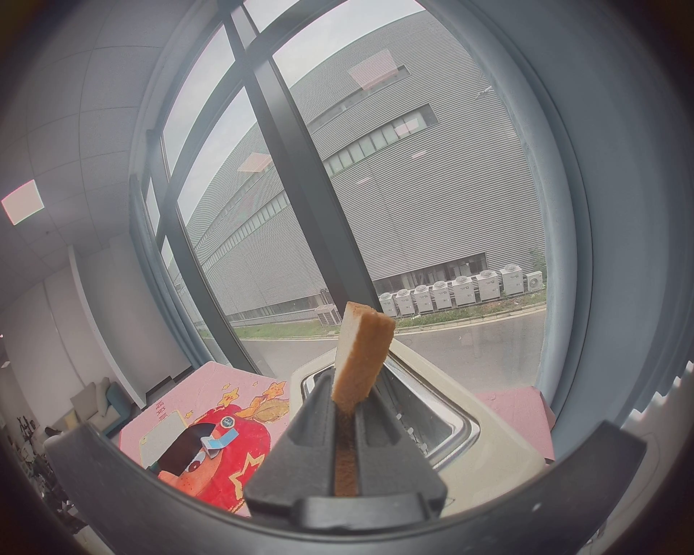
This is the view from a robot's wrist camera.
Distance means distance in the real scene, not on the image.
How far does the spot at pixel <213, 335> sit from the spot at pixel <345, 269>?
distance from the spot at pixel <345, 269> to the spot at pixel <213, 335> is roughly 1491 millimetres
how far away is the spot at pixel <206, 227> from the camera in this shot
From the viewpoint of this photo, the spot at pixel <206, 227> is 1063 millimetres away.
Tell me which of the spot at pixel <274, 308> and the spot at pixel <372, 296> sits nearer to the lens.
Of the spot at pixel <372, 296> and the spot at pixel <274, 308>, the one nearer the lens is the spot at pixel <372, 296>.
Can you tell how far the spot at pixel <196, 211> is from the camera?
The distance between the lens and the spot at pixel <196, 211> is 1069 millimetres.
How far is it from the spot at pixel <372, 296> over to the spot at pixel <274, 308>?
In the real scene, the spot at pixel <372, 296> and the spot at pixel <274, 308> are separated by 633 millimetres, point to point.
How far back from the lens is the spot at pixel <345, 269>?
The z-distance from the camera to the spot at pixel <345, 269> is 579 millimetres.
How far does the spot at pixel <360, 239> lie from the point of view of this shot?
The spot at pixel <360, 239> appears at a camera distance of 628 millimetres.
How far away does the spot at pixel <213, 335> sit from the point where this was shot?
The distance from the camera to the spot at pixel <213, 335> is 1375 millimetres.
